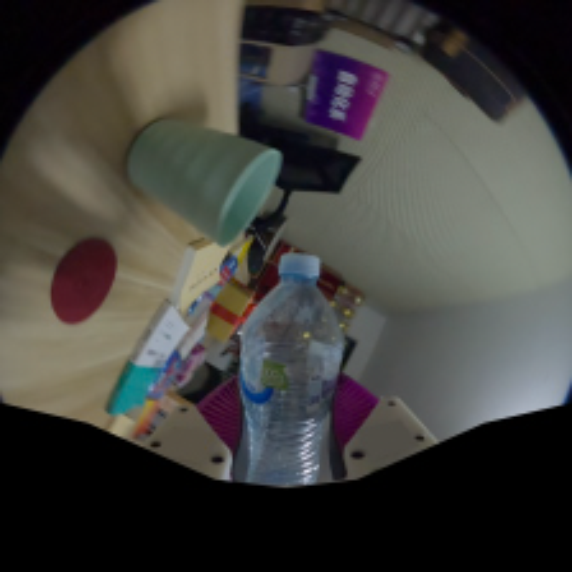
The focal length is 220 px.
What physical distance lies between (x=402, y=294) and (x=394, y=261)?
0.746 m

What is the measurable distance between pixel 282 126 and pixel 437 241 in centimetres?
164.4

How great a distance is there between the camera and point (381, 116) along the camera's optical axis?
0.982 m

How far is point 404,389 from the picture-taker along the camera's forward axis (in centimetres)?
232.1

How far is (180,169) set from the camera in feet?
0.388

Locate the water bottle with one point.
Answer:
(289, 371)

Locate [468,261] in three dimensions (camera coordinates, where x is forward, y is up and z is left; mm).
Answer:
(1532, 213, -1675)

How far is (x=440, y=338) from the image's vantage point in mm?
2200

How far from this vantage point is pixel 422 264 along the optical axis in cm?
202.6

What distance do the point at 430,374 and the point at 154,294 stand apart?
2763 mm

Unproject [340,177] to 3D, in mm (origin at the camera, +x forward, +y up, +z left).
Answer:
(1386, 741, -369)

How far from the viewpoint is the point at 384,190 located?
1547 mm

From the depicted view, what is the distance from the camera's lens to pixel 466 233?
1.326 meters

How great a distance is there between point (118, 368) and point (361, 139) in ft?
5.537

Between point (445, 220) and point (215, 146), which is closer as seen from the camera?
point (215, 146)

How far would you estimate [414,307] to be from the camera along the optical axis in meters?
2.891

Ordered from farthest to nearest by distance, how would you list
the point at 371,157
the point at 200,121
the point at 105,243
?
the point at 371,157
the point at 200,121
the point at 105,243

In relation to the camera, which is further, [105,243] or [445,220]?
[445,220]
